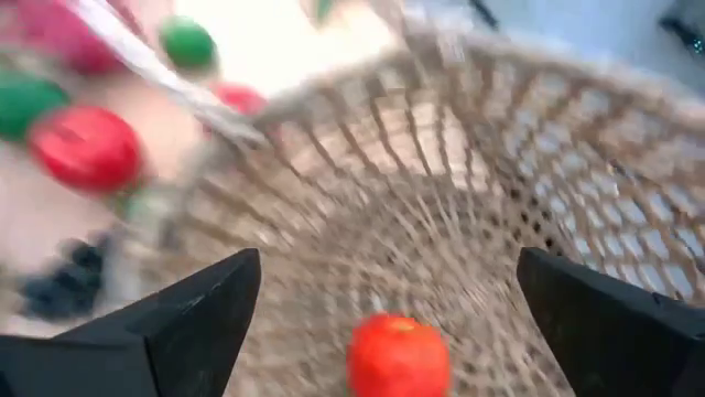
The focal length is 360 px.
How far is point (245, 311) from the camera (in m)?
0.095
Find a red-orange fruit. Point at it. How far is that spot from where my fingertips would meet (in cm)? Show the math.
Where the fingertips would meet: pixel (388, 261), depth ~ 10.9 cm
Red-orange fruit: pixel (397, 358), depth ~ 22.3 cm
Forward = object depth - fingertip depth = 22.3 - 10.9 = 11.4 cm
Right of the fingertips ~ 1.7 cm
Down from the fingertips ~ 8.1 cm
Distance = sqrt(forward**2 + right**2 + down**2) = sqrt(11.4**2 + 1.7**2 + 8.1**2) = 14.1 cm
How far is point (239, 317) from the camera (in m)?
0.092
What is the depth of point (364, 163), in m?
0.339
